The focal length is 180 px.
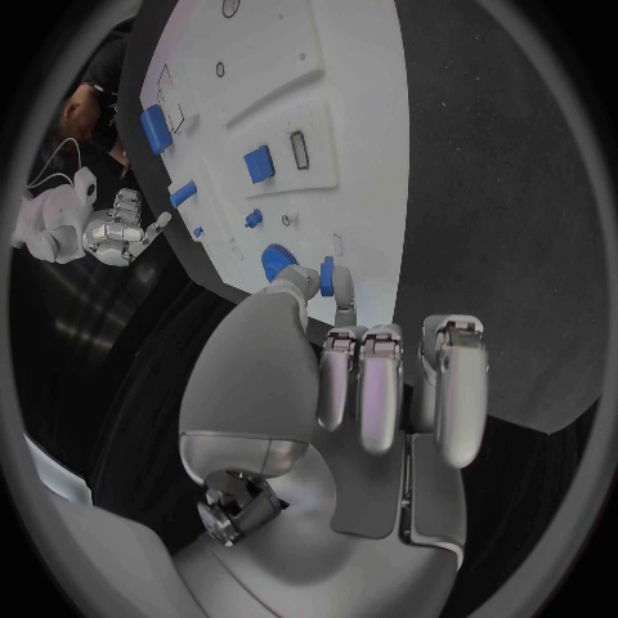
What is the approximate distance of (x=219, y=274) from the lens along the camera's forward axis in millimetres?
381

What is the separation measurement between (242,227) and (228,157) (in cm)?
8.4

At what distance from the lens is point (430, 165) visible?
0.084m

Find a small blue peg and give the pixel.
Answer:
(327,272)

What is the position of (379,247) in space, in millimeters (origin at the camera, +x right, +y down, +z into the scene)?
(60, -41, 140)

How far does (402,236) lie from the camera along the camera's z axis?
0.401 feet

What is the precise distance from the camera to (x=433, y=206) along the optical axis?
0.099m

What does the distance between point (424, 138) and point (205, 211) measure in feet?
0.909

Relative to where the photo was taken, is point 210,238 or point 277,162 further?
point 210,238

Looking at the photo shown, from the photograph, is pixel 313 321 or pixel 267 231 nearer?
pixel 267 231

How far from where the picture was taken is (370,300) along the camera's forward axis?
184mm

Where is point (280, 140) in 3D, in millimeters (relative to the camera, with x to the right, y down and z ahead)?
(-24, -107, 115)

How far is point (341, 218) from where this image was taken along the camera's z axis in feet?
0.469

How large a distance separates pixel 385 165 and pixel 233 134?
5.87 inches

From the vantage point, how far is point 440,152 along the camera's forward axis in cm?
7.5

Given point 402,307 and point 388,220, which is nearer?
point 388,220

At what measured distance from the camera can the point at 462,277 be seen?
0.370 ft

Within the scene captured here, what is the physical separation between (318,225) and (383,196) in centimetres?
6.7
